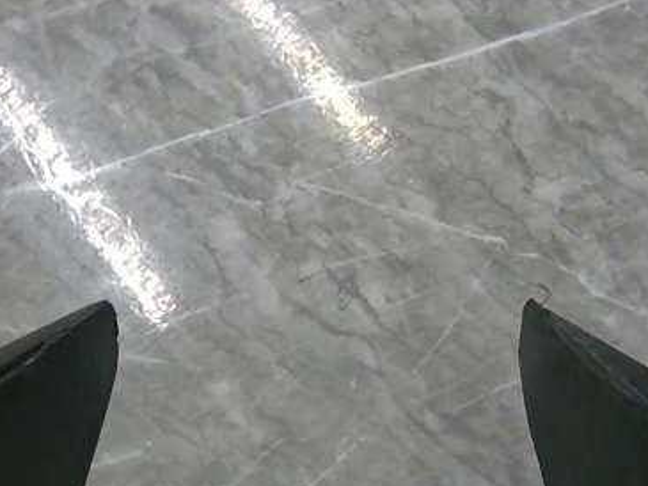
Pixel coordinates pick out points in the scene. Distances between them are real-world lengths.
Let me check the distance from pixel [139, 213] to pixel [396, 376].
Approximately 13.4 cm

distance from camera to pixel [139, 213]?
Approximately 31.3 cm

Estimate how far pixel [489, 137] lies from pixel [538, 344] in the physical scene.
Approximately 18.2 cm

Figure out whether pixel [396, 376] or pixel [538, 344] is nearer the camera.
Pixel [538, 344]

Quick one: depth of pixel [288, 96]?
Approximately 31.1 cm

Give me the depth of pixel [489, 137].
Approximately 30.0 cm

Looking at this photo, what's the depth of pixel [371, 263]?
Approximately 30.1 cm

